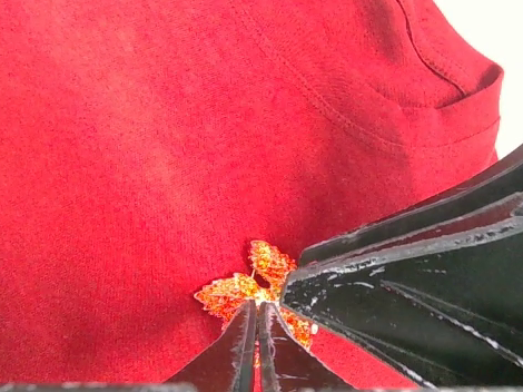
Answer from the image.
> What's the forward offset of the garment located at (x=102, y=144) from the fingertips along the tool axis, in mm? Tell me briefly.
About 38 mm, forward only.
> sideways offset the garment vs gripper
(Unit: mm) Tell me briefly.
Estimate: 50 mm to the left.
